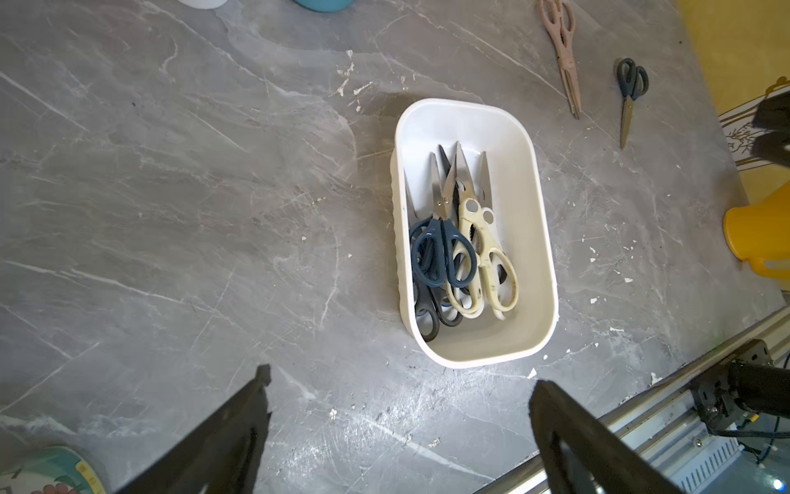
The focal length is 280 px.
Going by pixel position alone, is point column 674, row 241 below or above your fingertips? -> Point column 674, row 241 appears above the fingertips in the image.
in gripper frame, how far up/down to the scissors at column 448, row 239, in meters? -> It's 0.041 m down.
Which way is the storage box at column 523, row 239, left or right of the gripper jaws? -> Confirmed: right.
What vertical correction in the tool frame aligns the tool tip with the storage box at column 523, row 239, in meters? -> Move the gripper 0.055 m down.
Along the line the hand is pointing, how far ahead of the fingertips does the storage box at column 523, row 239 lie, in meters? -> About 0.220 m, forward only.
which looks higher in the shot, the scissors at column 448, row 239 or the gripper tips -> The scissors at column 448, row 239 is higher in the shot.
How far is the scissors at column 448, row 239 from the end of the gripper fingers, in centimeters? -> The scissors at column 448, row 239 is 20.4 cm away.
